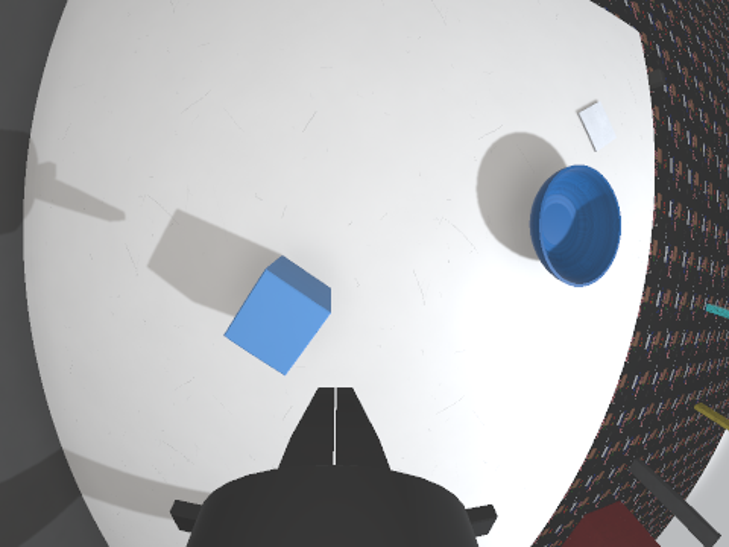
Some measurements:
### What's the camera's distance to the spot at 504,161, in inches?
~11.2 inches

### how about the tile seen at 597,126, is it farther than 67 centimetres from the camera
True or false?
False

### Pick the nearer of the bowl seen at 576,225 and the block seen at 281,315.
The block

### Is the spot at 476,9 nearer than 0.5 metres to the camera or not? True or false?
True

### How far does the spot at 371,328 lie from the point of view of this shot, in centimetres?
~30.0 centimetres

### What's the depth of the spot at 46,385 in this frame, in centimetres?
~27.4 centimetres

